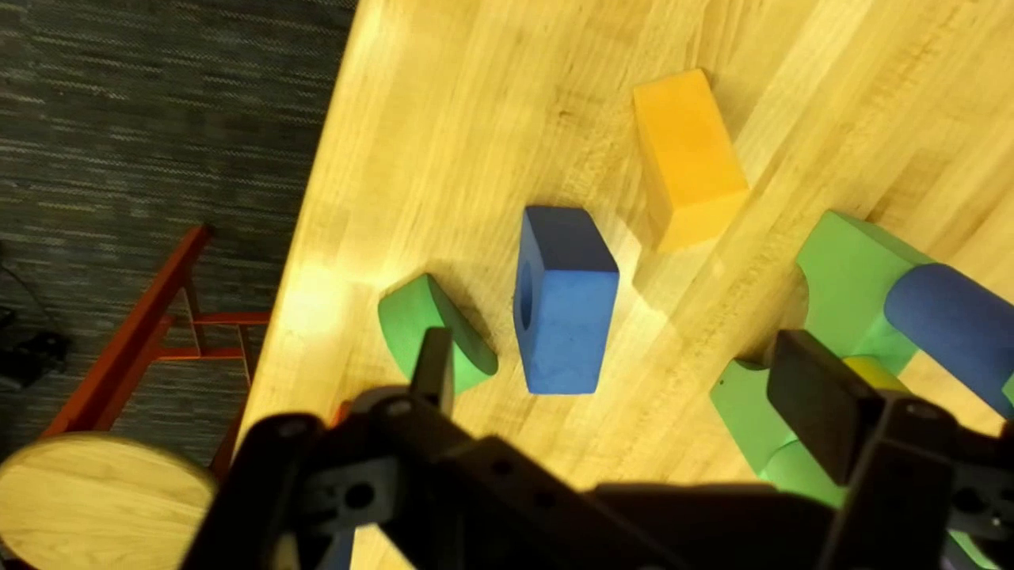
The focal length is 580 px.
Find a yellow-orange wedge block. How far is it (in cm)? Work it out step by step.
Location: (695, 176)
Edge pixels: (645, 168), (732, 149)
Apparent size = √((732 − 645)² + (168 − 149)²) = 89 px
Actual size ≈ 4.3 cm
Depth = focal length × actual size / apparent size = 580 × 4.3 / 89 = 28.0 cm
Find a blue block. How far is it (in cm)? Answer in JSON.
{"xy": [568, 274], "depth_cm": 26.7}
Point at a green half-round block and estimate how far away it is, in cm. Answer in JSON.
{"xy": [417, 307], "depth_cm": 33.3}
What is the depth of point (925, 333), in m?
0.268
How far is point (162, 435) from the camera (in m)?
1.626
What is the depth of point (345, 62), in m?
0.289
